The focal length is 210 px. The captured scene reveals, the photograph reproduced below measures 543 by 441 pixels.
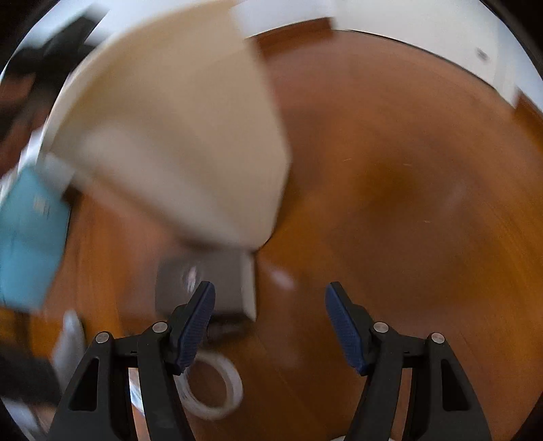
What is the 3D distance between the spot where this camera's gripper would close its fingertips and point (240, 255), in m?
0.108

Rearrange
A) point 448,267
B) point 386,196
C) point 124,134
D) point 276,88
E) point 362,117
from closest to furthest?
1. point 124,134
2. point 448,267
3. point 386,196
4. point 362,117
5. point 276,88

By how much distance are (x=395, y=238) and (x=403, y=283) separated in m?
0.053

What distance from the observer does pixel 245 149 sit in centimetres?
16.6

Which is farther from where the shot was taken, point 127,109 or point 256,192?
point 256,192

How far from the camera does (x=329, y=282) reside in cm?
21.7

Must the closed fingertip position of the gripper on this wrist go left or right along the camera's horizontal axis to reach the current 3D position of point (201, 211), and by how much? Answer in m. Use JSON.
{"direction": "left", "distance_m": 0.062}

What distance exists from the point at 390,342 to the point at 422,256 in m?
0.179

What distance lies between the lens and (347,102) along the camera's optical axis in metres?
0.335

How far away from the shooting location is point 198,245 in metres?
0.290

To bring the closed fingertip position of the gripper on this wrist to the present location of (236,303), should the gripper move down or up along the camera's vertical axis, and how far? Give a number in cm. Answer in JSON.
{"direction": "down", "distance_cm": 3.7}

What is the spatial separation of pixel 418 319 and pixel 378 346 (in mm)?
158

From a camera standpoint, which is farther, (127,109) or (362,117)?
(362,117)

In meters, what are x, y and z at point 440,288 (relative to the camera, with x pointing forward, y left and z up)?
(0.169, -0.190, -0.063)

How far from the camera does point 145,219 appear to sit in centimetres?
36.8

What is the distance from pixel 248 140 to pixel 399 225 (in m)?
0.194

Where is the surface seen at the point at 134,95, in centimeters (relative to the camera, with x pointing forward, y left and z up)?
(7.3, 7.1, 7.1)

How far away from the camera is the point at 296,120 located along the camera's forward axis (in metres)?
0.347

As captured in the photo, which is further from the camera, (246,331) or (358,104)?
(358,104)

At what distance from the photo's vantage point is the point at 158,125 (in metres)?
0.095

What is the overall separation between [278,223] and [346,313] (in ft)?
0.614

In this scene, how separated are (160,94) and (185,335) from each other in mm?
120

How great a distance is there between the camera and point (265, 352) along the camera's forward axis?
204 mm

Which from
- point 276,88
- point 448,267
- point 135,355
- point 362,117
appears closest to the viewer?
point 135,355

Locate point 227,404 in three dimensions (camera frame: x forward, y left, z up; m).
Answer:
(0.183, 0.052, -0.207)

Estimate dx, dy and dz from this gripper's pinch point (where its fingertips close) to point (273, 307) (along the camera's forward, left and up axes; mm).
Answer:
(95, -2, -48)

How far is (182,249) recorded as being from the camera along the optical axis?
30.3 cm
